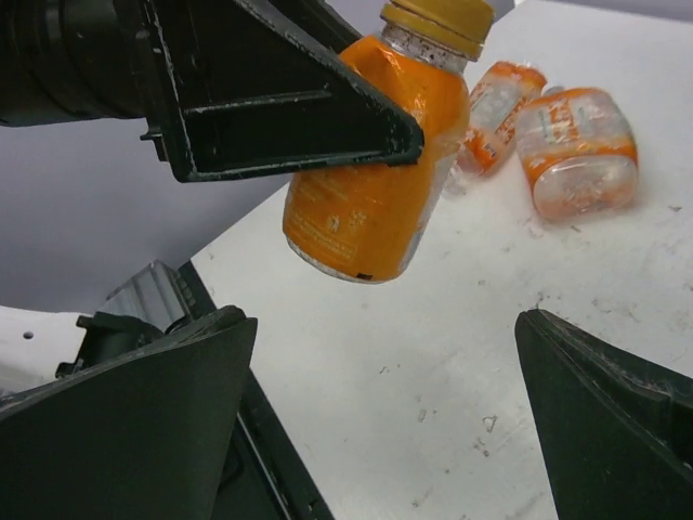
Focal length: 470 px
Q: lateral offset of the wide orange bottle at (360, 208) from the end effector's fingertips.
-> 0.9 centimeters to the left
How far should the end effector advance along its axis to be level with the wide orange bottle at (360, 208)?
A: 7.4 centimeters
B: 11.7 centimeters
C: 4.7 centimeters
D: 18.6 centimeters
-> C
